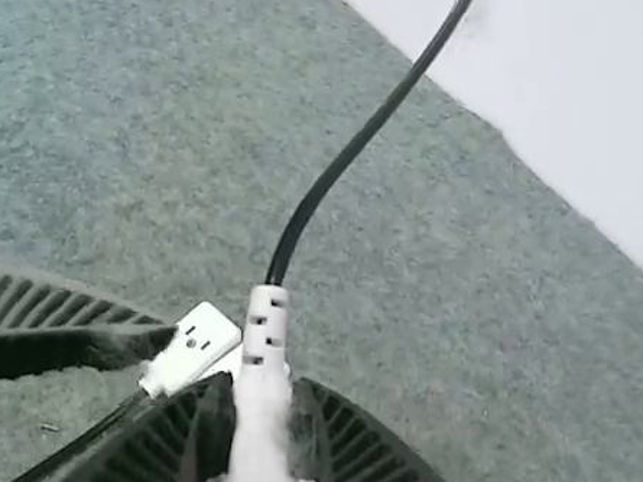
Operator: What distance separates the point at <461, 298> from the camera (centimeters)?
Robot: around 41.4 centimeters
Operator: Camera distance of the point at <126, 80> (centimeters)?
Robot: around 46.8 centimeters
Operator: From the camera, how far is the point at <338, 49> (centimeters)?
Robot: around 54.0 centimeters
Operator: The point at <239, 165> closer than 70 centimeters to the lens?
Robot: yes
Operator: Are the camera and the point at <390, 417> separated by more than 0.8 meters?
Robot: no
